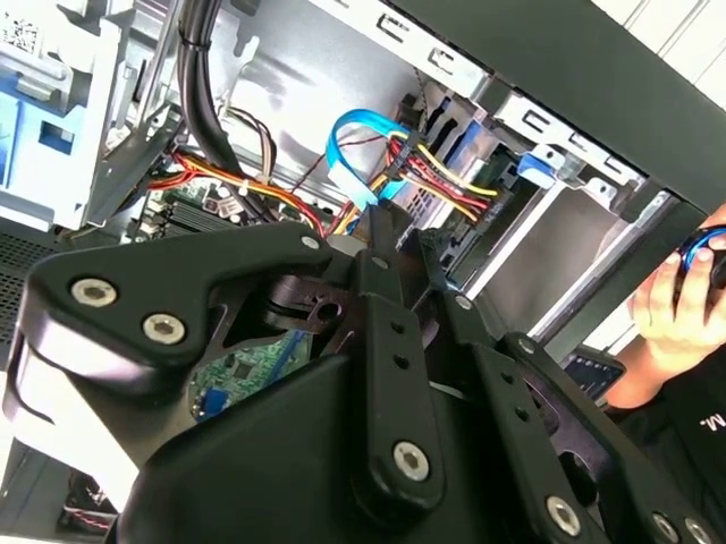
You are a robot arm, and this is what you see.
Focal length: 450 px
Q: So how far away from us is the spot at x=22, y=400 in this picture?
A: 7.5 centimeters
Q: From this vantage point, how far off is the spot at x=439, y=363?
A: 11.2 centimeters
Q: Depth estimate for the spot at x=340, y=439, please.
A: 7.0 centimeters
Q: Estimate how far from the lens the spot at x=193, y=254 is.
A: 8.7 centimeters
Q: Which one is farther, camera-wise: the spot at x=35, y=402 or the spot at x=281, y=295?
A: the spot at x=281, y=295
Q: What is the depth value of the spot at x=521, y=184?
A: 21.3 centimeters
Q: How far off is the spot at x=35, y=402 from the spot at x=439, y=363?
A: 8.3 centimeters
